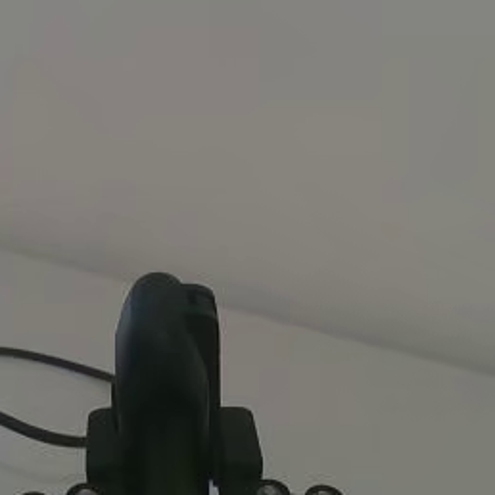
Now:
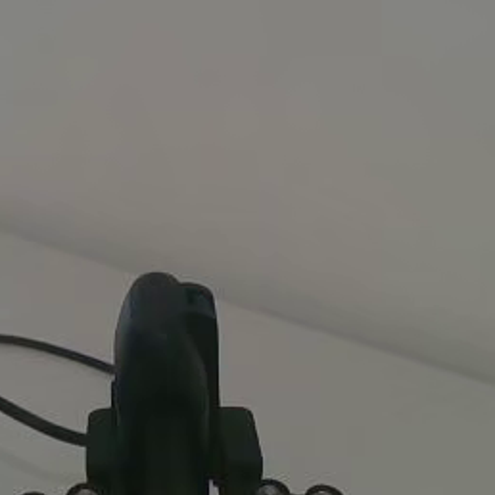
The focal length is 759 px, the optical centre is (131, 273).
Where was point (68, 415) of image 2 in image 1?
[62, 423]
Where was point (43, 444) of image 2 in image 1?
[37, 451]
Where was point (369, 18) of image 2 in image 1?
[326, 25]
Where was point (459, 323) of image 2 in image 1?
[429, 310]
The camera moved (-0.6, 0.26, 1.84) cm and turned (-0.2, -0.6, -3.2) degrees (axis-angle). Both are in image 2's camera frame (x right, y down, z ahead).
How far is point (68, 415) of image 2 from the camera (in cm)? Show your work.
Match in image 1: (62, 423)
Lens distortion: small
With the camera's turn undone = (62, 423) rotated by (0.2, 0.6, 3.2) degrees = (62, 416)
Shift in x = 62 − 68 = -6 px, too small to triangulate
Estimated depth ≈ 35.6 cm
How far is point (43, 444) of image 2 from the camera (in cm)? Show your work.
Match in image 1: (37, 451)
Lens distortion: small
With the camera's turn undone = (37, 451) rotated by (0.2, 0.6, 3.2) degrees = (35, 443)
Shift in x = 35 − 43 = -8 px, too small to triangulate
Estimated depth ≈ 33.4 cm
